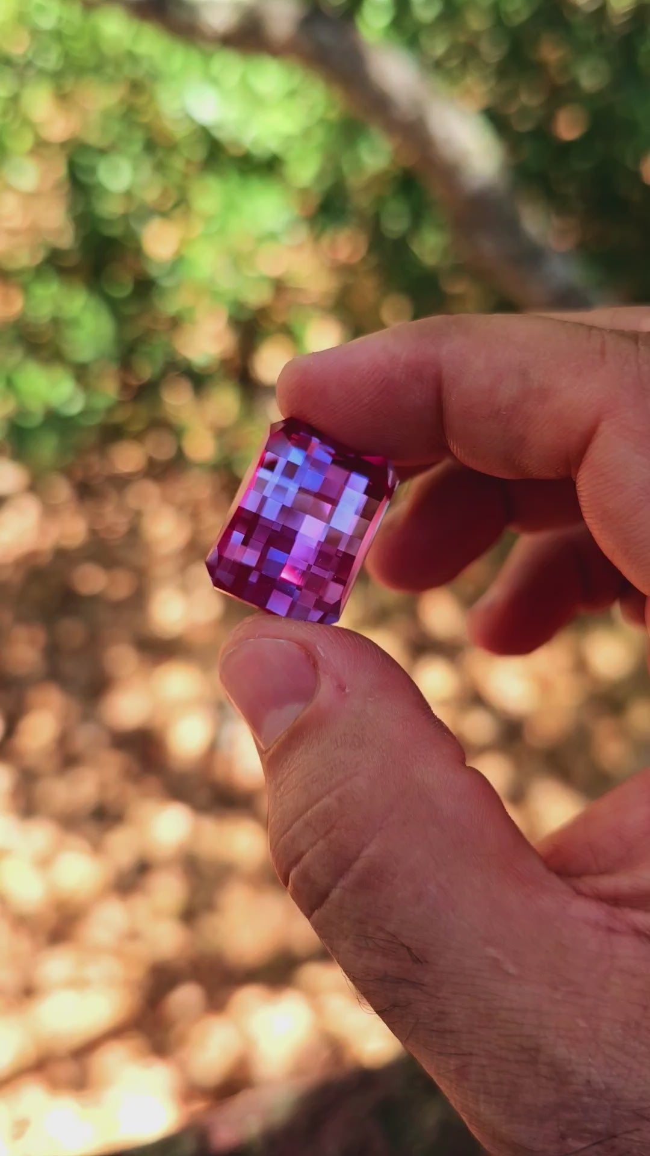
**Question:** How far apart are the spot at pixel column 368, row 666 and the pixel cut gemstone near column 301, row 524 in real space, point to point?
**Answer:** 2.0 cm

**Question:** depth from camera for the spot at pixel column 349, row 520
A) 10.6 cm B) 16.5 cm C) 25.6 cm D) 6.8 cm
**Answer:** B

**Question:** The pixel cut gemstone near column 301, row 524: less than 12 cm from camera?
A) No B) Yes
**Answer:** A

